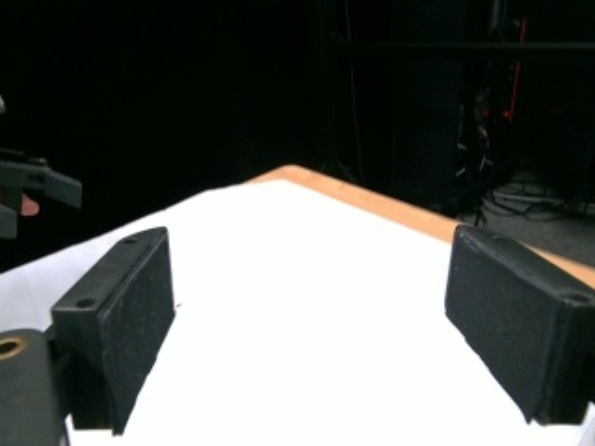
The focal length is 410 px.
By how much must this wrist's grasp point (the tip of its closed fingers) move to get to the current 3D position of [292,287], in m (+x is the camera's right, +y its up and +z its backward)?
(-0.008, -0.058, -0.297)

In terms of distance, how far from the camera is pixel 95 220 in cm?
99.3

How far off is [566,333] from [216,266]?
40.7cm

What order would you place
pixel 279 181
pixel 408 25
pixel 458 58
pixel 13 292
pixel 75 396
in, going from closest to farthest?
1. pixel 75 396
2. pixel 13 292
3. pixel 279 181
4. pixel 458 58
5. pixel 408 25

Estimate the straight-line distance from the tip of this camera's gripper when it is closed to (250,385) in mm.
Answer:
236

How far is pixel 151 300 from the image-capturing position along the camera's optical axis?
8.1 cm

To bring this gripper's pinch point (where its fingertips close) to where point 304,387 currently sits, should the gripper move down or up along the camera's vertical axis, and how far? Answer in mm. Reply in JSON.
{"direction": "down", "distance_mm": 118}

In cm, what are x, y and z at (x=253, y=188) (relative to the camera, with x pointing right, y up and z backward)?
(-6.7, 5.2, -61.5)

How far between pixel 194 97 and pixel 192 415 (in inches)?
39.20

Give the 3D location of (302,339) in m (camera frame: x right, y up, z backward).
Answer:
(0.003, -0.100, -0.348)

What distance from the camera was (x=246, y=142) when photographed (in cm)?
132.1

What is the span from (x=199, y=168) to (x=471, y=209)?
44.86 inches

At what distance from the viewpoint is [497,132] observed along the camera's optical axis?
181.9 cm

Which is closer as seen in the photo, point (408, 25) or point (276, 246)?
point (276, 246)

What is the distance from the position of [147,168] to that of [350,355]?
90.8 centimetres

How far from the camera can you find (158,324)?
0.280 ft

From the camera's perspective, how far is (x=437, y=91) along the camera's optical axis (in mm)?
1401

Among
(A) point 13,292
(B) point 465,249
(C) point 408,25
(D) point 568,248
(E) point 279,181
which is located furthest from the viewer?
(D) point 568,248

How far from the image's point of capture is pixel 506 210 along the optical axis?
172.9 cm

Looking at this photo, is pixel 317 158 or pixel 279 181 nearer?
pixel 279 181

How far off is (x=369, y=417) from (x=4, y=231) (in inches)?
11.66

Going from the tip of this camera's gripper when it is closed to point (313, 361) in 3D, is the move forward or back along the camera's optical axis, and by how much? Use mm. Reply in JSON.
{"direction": "forward", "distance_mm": 214}

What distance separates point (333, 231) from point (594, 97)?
51.43 inches

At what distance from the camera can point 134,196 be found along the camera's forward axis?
1059 millimetres

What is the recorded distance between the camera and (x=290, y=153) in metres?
1.497

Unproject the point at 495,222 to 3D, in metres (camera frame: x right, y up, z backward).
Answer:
(0.794, 0.004, -1.665)

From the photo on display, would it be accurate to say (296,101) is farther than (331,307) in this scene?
Yes
